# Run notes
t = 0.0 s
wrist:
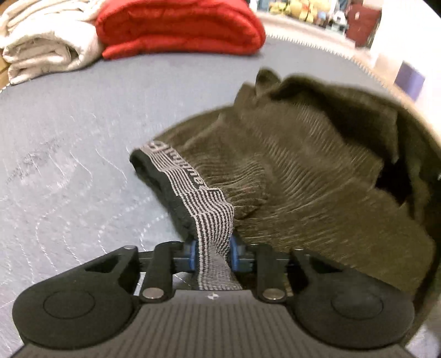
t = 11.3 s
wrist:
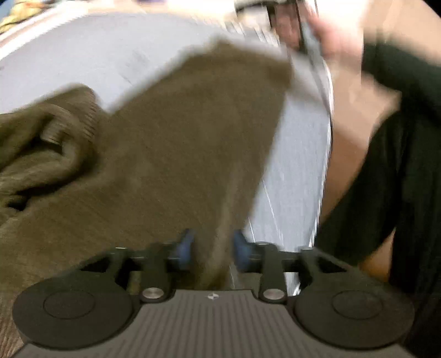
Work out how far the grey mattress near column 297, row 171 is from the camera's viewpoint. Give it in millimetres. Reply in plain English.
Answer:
Around 313mm.
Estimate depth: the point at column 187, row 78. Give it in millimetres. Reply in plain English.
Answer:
It's about 420mm away.
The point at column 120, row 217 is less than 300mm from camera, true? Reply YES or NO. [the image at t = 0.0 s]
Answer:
YES
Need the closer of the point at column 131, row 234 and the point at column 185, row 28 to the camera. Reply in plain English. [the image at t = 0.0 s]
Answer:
Looks like the point at column 131, row 234.
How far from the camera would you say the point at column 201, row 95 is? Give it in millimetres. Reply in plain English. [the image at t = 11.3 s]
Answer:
The point at column 201, row 95 sits about 381mm away.
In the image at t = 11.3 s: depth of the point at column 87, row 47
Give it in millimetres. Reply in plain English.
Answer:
Maybe 527mm.
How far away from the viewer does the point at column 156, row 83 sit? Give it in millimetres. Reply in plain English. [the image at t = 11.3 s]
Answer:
It's roughly 390mm from the lens.
